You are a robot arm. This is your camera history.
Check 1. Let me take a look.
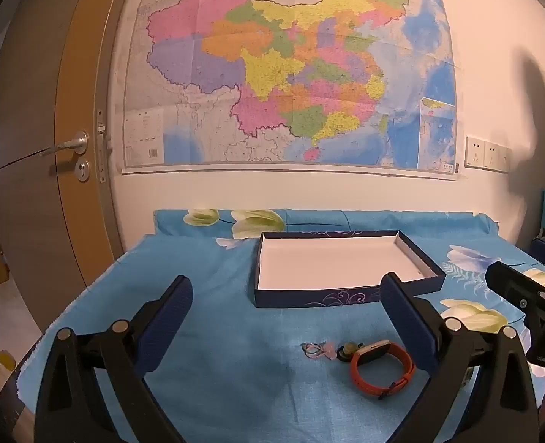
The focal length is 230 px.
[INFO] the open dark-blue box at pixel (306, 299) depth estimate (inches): 11.6
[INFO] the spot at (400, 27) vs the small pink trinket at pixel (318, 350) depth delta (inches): 5.4
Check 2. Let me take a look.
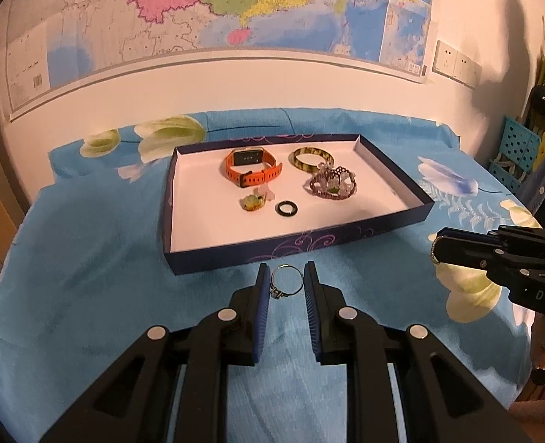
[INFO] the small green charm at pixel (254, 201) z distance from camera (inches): 9.8
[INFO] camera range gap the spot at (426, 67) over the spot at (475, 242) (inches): 10.0
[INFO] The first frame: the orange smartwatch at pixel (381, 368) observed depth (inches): 7.6
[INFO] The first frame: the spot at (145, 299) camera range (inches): 11.3
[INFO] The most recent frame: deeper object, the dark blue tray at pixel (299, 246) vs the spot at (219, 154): spot at (219, 154)
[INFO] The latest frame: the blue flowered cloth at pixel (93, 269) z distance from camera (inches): 6.9
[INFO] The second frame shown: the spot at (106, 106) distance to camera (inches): 11.4
